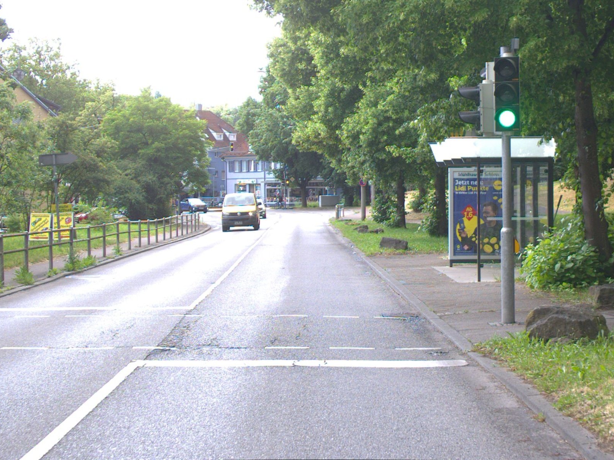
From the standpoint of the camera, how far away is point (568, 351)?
12.5m

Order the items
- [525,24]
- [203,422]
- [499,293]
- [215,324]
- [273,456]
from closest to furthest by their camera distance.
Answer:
[273,456], [203,422], [215,324], [525,24], [499,293]

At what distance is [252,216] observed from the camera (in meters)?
68.5

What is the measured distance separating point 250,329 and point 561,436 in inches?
323

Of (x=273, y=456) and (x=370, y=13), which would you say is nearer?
(x=273, y=456)

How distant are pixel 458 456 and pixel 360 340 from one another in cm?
716

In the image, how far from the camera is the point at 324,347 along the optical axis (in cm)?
1459

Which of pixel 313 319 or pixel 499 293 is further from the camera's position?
pixel 499 293

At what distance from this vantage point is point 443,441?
344 inches

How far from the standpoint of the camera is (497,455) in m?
8.18

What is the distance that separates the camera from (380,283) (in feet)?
87.7

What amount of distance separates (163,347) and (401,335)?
314 cm

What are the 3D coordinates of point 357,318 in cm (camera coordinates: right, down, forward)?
(70, 123, 1825)

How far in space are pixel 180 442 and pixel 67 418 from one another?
4.41 ft

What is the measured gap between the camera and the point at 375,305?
21217mm

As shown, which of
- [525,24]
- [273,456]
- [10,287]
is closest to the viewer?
[273,456]

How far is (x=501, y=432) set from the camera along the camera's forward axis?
899cm

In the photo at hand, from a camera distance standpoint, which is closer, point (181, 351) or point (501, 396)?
point (501, 396)

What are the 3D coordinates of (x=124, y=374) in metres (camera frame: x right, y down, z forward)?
(-1.70, 1.34, 12.26)

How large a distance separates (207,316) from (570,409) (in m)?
9.91

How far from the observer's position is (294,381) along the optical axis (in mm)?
11694

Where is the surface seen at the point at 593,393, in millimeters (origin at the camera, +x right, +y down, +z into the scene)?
(2124, 1205, 9720)

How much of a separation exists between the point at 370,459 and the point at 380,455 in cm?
10
